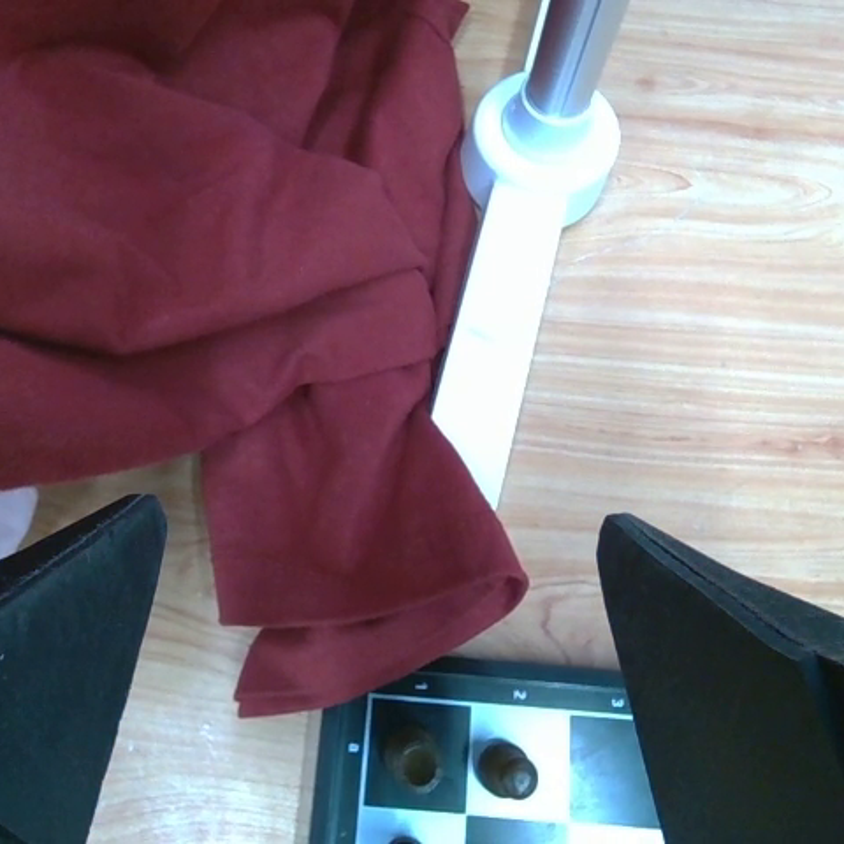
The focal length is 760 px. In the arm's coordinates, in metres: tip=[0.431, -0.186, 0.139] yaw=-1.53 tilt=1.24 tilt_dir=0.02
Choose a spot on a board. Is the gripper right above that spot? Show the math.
Board: pixel (475, 702)
Going straight down, the gripper lands at: (367, 587)
Offset right in the image ~ 0.036 m
Offset up in the image ~ -0.031 m
Image right, in the arm's axes = (cos(yaw), sin(yaw)) = (cos(-1.53), sin(-1.53)) = (0.041, -0.999)
Image up, in the arm's axes = (-sin(yaw), cos(yaw)) = (0.999, 0.041)
Move = offset right * image right + offset up * image up = 0.036 * (0.041, -0.999) + (-0.031) * (0.999, 0.041) = (-0.029, -0.037) m
Target = tip + move = (0.431, -0.186) + (-0.029, -0.037) = (0.402, -0.223) m
Distance to move = sqrt((-0.029)**2 + (-0.037)**2) = 0.047 m
Lined up (within 0.02 m)? 0.047 >= 0.02, so no
